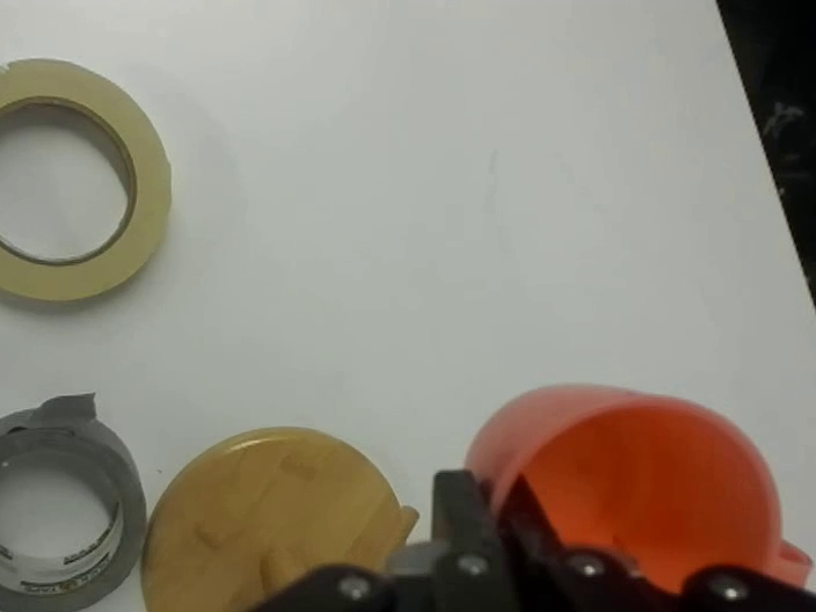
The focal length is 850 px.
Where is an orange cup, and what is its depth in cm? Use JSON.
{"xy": [647, 476], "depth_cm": 18.9}
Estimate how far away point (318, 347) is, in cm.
50.3
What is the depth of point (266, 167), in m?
0.471
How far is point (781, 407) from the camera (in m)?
0.610
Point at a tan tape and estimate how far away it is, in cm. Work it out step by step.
Location: (19, 85)
Edges: (48, 59), (48, 300)
Apparent size = 300 − 59 = 241 px
Real size ≈ 11.6 cm
Depth = focal length × real size ÷ apparent size = 850 × 11.6 ÷ 241 = 40.9 cm
